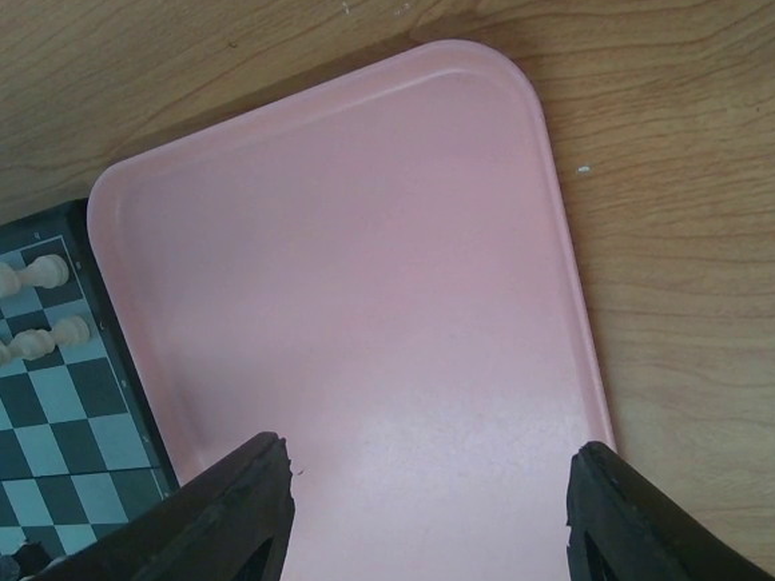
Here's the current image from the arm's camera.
my fingertips and the pink tray at [340, 269], less than 20 centimetres apart? Yes or no? -> Yes.
The square chessboard at [84, 464] sideways from the fingers: how far? (in centimeters) Round it. -> The horizontal offset in the image from the tool tip to the square chessboard at [84, 464] is 20 centimetres to the left.
Please say whether the pawn at [48, 270] lies to the right of the robot's hand. Yes or no? -> No.
Given the gripper's current pointing direction, how far ahead of the fingertips is the pawn at [48, 270]? (in centimeters) Round it. -> The forward offset of the pawn at [48, 270] from the gripper's fingertips along the tool axis is 16 centimetres.
How much further along its pointing direction must the tool tip go to reach the level of the square chessboard at [84, 464]? (in centimeters) Round it. -> The axial distance from the jaws to the square chessboard at [84, 464] is 14 centimetres.
